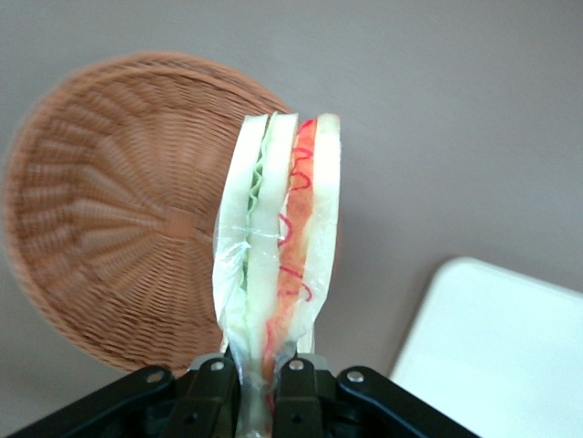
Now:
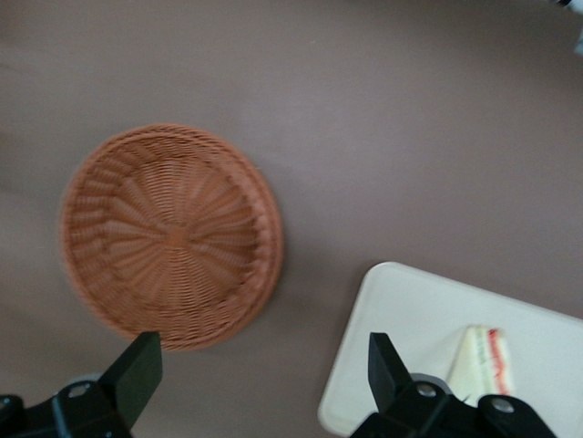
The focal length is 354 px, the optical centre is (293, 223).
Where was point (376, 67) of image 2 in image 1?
out of view
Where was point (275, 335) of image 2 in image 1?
hidden
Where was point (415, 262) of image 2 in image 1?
[496, 259]
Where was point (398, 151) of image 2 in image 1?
[489, 110]
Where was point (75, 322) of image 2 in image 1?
[35, 337]
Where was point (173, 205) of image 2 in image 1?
[174, 179]
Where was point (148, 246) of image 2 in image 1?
[137, 237]
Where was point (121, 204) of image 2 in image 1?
[97, 177]
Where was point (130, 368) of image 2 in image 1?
on the gripper
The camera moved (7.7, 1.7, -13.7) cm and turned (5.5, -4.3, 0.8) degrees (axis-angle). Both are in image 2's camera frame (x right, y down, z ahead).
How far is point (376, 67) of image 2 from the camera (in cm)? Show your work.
In image 1: out of view, so can't triangulate
Estimated depth ≈ 47.2 cm
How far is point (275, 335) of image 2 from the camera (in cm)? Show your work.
In image 1: hidden, so can't triangulate
Estimated depth ≈ 51.4 cm
